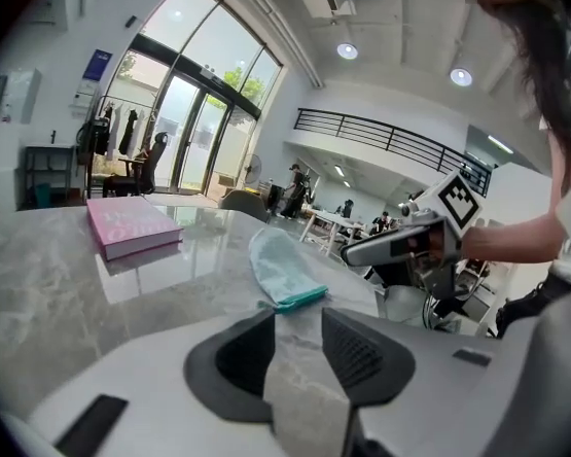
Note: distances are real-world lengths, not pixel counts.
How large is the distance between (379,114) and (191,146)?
4.818 m

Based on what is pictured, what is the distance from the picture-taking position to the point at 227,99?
290.2 cm

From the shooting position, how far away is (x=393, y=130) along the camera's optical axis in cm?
318.6

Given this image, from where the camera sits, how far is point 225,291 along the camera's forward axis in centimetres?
22.8

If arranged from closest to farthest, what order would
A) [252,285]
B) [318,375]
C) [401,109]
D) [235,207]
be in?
[318,375] → [252,285] → [235,207] → [401,109]

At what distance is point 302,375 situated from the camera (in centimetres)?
13.5

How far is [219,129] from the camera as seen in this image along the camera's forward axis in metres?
3.195

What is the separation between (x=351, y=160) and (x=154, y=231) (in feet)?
15.749

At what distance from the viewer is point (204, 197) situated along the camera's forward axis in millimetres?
3570

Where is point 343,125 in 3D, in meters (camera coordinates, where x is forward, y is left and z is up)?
(3.838, -1.615, 3.023)

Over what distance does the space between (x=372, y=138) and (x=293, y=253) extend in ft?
15.352

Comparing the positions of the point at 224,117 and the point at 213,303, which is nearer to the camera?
the point at 213,303

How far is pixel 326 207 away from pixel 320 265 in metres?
5.569

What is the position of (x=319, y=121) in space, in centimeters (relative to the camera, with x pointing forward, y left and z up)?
(415.7, -98.8, 328.4)

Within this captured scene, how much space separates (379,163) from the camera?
3.471 m

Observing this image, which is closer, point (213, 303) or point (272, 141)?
point (213, 303)

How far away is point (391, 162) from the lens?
130.54 inches

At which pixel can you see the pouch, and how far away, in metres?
[283,267], 0.299 metres
